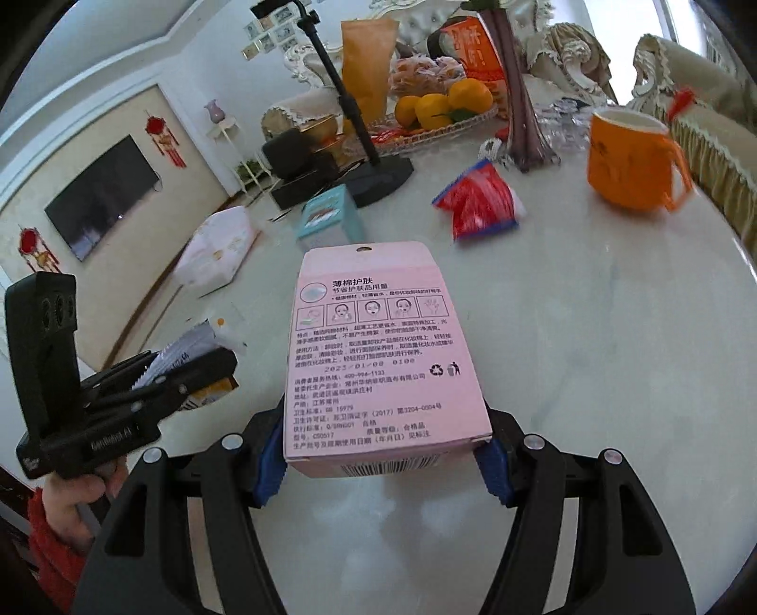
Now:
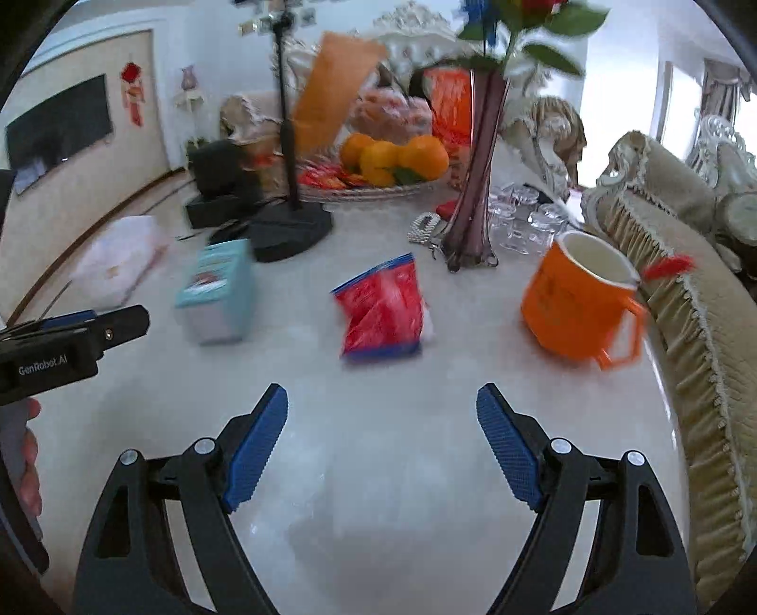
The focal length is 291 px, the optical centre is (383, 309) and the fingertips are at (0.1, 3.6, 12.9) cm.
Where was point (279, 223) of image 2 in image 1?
[366, 176]
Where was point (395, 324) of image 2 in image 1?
[491, 204]
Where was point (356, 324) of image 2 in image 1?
[459, 215]
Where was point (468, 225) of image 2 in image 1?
[525, 133]
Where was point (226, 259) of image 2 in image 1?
[332, 199]
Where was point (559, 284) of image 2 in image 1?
[607, 144]
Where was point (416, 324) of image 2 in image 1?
[508, 202]
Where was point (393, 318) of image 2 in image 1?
[489, 200]
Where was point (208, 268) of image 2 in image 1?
[319, 208]
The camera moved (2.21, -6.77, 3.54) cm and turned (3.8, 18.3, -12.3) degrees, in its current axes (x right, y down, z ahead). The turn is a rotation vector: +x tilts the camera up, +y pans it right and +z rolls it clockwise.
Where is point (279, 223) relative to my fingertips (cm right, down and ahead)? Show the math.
Match in image 1: (366, 176)
Lens distortion: too large to triangulate
Depth by eye: about 32.2 cm
Right of the camera: about -12.4 cm
Down from the camera: about -10.4 cm
From the fingertips = (right, down, depth) - fingertips = (-12.4, -10.4, 32.2) - (0.1, 3.6, 12.9) = (-12.5, -14.0, 19.3) cm
Would closing now pinch that exact spot? no
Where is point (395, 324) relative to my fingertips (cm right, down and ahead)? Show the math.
Match in image 1: (491, 204)
Lens distortion: too large to triangulate
Depth by eye: about 20.4 cm
Right of the camera = (x - centre x) * depth / focal length = (395 - 383) * 20.4 / 291 = 0.8 cm
Down from the camera = (y - centre y) * depth / focal length = (324 - 309) * 20.4 / 291 = 1.1 cm
From the fingertips = (right, down, depth) - fingertips = (0.8, 1.1, 20.4) - (0.1, 3.6, 12.9) = (0.7, -2.5, 7.5) cm
Would closing now pinch that exact spot? no
